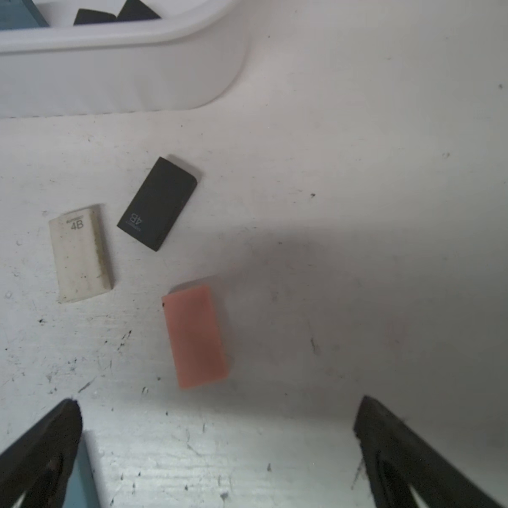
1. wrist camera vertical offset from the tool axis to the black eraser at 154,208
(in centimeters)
3.7 cm up
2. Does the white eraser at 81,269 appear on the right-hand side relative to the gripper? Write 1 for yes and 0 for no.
0
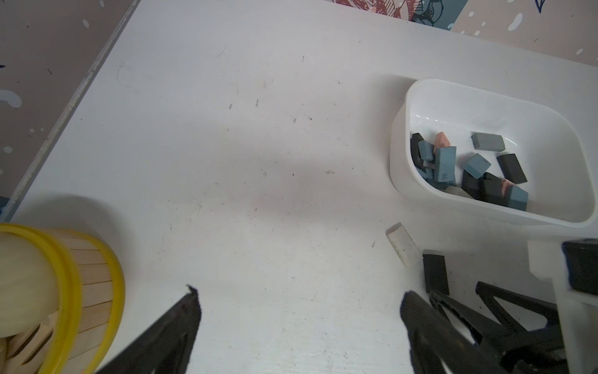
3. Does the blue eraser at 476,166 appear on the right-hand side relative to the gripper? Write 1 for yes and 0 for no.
1
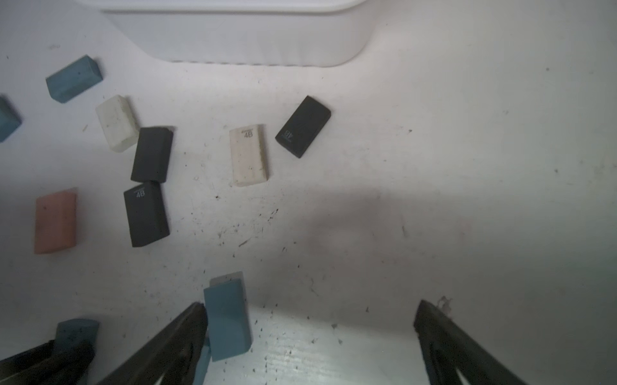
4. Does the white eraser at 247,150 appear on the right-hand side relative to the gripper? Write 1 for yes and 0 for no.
0
